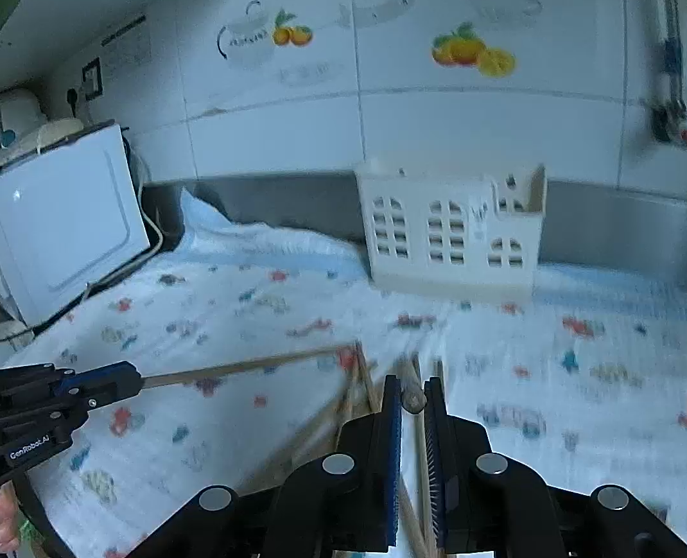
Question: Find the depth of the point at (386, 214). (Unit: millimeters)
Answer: 408 millimeters.

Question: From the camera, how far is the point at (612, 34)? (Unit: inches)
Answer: 11.9 inches.

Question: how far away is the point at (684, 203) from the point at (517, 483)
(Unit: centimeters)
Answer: 46.6 centimeters.

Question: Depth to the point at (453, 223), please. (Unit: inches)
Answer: 14.8 inches.

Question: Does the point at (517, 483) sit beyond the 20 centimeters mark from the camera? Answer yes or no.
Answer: No.

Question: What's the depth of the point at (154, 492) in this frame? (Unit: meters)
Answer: 0.252 meters.

